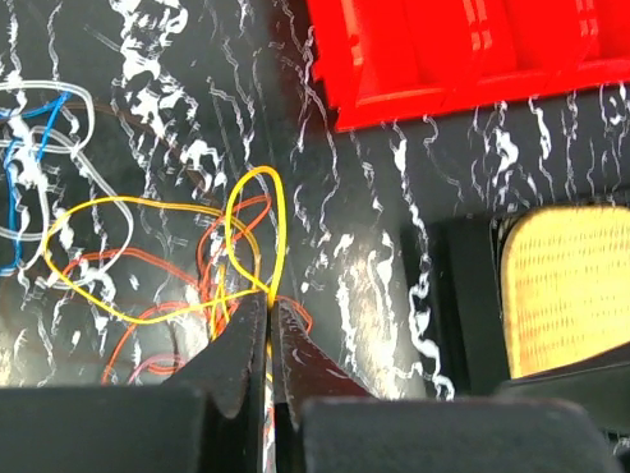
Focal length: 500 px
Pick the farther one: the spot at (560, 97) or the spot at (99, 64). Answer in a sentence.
Of the spot at (560, 97) and the spot at (99, 64), the one farther from the camera is the spot at (560, 97).
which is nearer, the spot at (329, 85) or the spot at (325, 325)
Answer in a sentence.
Of the spot at (325, 325) and the spot at (329, 85), the one nearer the lens is the spot at (325, 325).
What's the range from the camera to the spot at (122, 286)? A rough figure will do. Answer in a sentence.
Measured from the camera, the spot at (122, 286) is 15 inches away.
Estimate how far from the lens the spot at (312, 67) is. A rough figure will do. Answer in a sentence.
The spot at (312, 67) has a depth from the camera of 18 inches.
